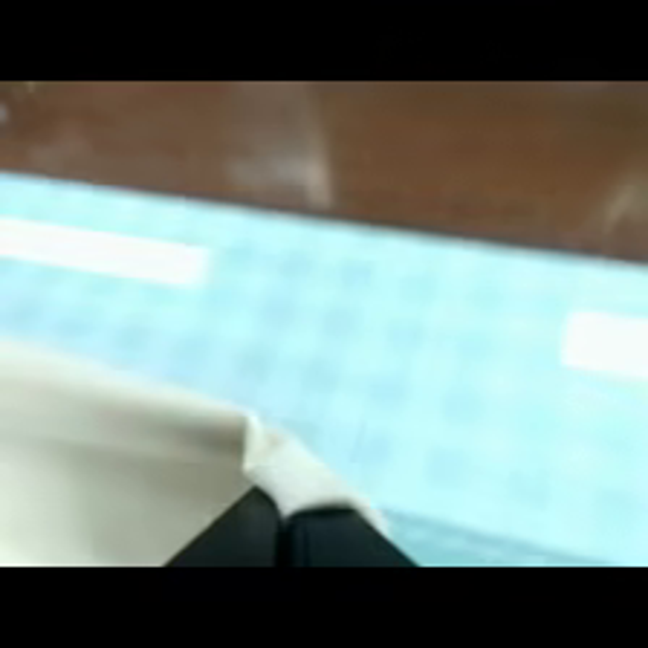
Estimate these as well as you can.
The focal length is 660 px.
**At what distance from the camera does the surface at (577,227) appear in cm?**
about 79 cm

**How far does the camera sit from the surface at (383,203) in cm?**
about 84 cm

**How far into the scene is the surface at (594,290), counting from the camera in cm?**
about 74 cm

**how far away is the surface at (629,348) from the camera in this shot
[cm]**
about 69 cm

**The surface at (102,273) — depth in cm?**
about 84 cm

